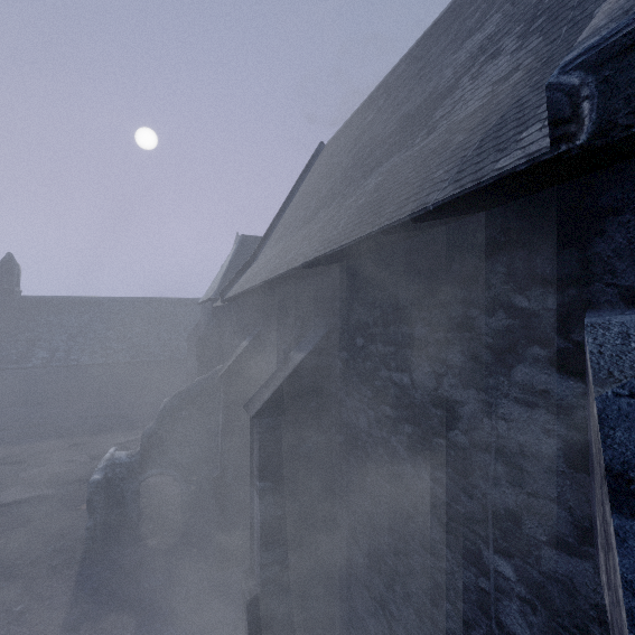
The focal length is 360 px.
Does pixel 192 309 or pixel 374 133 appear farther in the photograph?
pixel 192 309

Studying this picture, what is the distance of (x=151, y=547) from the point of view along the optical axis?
10054mm

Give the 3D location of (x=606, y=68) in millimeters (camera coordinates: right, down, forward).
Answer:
(1199, -1032, 1443)

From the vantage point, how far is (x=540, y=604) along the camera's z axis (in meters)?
2.39

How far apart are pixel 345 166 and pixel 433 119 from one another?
379cm

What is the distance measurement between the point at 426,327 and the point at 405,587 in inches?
106

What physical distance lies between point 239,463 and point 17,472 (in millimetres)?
12662

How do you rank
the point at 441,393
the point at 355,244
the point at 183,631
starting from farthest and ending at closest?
the point at 183,631
the point at 355,244
the point at 441,393

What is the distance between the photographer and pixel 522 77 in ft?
9.97

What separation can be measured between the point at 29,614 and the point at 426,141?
38.7 ft

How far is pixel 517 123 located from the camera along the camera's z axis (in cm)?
229

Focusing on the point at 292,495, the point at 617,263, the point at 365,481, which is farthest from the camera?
the point at 292,495

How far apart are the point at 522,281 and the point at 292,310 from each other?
492 centimetres

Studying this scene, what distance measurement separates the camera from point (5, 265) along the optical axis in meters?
33.7

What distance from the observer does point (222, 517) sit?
9.02 m

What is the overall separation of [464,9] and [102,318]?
3759cm

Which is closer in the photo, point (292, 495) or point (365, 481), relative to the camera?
point (365, 481)

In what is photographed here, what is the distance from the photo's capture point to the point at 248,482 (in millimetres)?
9274

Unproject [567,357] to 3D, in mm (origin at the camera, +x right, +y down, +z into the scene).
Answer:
(1529, 244, 2181)

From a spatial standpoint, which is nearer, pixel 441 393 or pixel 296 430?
pixel 441 393

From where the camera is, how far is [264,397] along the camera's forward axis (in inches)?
204

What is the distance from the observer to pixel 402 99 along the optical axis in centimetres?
689

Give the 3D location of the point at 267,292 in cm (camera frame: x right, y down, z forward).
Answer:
(-123, -61, 877)
